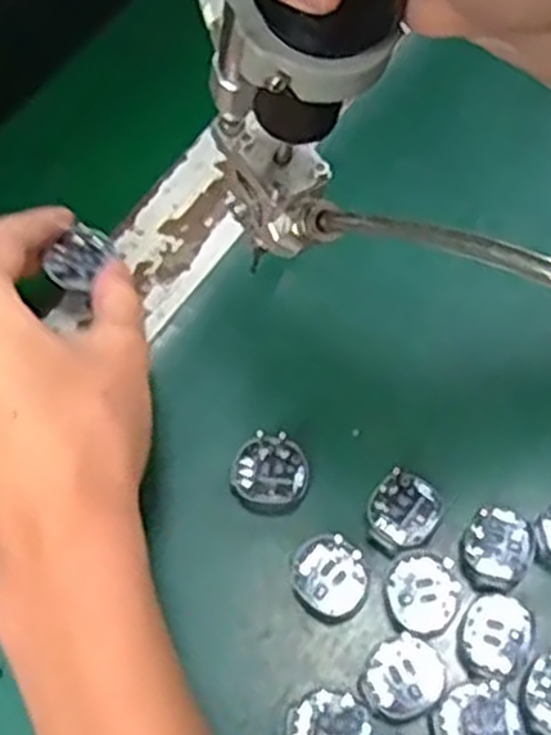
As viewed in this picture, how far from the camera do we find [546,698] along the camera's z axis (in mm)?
317

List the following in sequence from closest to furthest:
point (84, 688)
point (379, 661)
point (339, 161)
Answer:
point (84, 688) → point (379, 661) → point (339, 161)

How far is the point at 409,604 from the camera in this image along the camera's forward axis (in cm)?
33.3

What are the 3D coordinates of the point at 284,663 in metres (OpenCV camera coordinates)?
(0.003, 0.100, 0.327)

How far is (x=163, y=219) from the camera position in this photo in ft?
1.358

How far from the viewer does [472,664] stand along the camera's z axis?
324 mm

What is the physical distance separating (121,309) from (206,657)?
12.4cm

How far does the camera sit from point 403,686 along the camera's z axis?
32.2 centimetres

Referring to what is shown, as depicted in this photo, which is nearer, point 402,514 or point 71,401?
point 71,401

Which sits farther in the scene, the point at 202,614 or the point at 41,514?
the point at 202,614

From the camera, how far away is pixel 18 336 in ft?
0.989

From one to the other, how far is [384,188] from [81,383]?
17.2cm

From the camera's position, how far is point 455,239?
0.732 feet

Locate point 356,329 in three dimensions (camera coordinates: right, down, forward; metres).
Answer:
(0.033, -0.015, 0.373)

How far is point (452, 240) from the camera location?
224 mm

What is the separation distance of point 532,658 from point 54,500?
16.9 centimetres

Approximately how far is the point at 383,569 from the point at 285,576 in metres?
0.035

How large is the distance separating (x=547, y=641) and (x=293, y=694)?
0.089m

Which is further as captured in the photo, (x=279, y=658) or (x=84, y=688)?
(x=279, y=658)

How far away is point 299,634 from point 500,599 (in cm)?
7.1

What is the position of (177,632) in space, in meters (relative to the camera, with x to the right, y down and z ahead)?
(-0.034, 0.092, 0.334)

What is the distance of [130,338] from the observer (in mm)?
325

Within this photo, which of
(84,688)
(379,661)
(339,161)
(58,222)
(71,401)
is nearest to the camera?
(84,688)
